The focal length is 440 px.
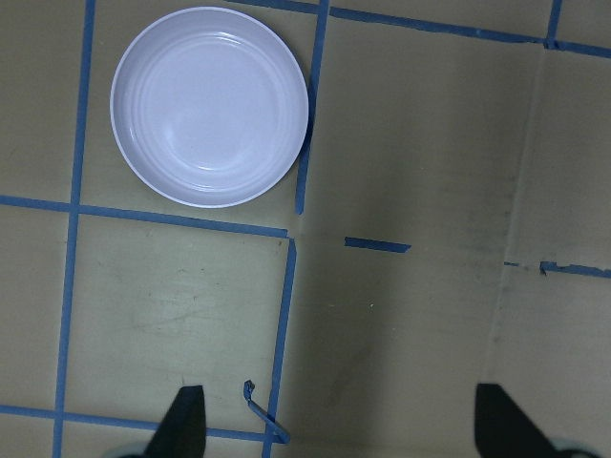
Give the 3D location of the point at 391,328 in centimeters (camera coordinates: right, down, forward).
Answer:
(9.6, 11.2, 50.8)

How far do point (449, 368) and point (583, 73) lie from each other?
0.36 metres

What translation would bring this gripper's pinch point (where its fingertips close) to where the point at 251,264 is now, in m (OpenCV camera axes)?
(-0.076, -0.020, 0.334)

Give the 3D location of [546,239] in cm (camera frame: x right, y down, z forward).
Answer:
(27.1, 0.9, 50.2)

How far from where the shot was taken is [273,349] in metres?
0.51

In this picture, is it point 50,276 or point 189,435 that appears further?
point 50,276

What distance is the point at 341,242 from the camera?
0.49 meters

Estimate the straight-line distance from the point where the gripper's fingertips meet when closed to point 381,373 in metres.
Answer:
0.38

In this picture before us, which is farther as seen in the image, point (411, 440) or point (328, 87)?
point (411, 440)

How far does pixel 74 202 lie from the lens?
1.577 feet

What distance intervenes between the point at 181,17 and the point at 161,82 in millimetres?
67

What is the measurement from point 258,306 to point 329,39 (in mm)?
301

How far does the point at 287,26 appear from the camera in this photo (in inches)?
18.38

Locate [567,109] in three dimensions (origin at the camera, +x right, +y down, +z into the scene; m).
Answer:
(0.286, -0.134, 0.486)

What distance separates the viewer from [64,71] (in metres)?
0.47

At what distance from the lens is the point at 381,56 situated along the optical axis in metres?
0.47

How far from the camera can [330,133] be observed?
481mm

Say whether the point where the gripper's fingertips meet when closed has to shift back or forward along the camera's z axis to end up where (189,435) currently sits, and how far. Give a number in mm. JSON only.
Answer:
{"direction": "back", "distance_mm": 33}

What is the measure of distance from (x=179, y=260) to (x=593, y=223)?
0.47 m

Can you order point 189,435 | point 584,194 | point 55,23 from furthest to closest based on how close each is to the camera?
point 584,194 > point 55,23 > point 189,435

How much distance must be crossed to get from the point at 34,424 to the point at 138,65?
0.42 meters

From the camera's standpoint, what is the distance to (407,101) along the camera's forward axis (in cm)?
48.0

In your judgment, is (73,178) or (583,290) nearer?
(73,178)

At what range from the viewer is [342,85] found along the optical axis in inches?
18.73

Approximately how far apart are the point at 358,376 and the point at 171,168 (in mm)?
315

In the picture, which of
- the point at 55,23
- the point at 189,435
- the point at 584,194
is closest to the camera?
the point at 189,435

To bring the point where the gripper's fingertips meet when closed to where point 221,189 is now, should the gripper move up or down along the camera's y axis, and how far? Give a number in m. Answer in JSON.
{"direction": "up", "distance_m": 0.102}
